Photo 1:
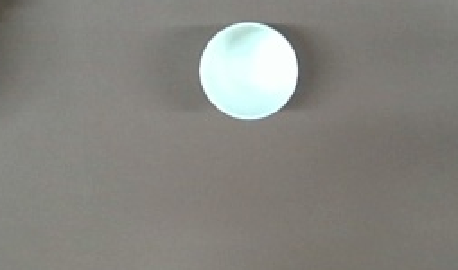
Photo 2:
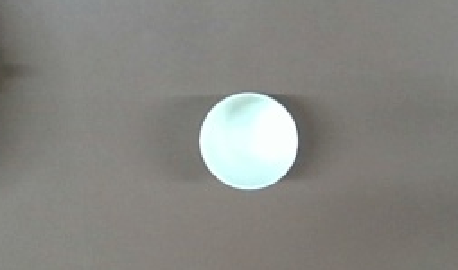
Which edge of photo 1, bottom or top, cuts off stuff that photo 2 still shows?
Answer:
top
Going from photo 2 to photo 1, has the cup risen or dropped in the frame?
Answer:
risen
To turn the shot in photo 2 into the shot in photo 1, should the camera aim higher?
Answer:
no
